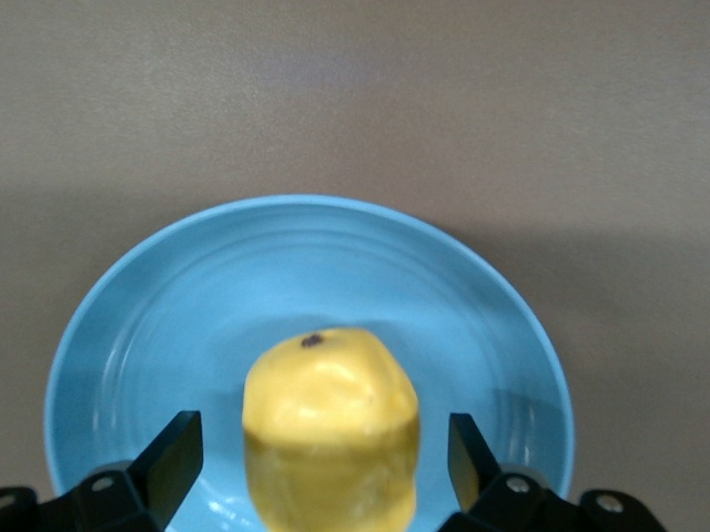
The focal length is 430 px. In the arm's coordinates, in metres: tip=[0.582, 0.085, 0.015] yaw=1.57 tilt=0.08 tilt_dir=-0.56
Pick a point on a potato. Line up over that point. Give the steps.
Potato: at (331, 427)
Where the gripper would land: (329, 423)
Gap right in the image ≈ 0.004 m
Gap up in the image ≈ 0.018 m
Image right, in the arm's axes = (cos(yaw), sin(yaw)) = (cos(1.57), sin(1.57)) = (0.001, 1.000)
Image up, in the arm's axes = (-sin(yaw), cos(yaw)) = (-1.000, 0.001)
Move = gap right · image right + gap up · image up = 0.004 · (0.001, 1.000) + 0.018 · (-1.000, 0.001) = (-0.018, 0.004) m
Target = tip + move = (0.582, 0.085) + (-0.018, 0.004) = (0.564, 0.089) m
Length of the move = √((-0.018)² + 0.004²) = 0.018 m
Already lined up (within 0.02 m)? 0.018 < 0.02, so yes
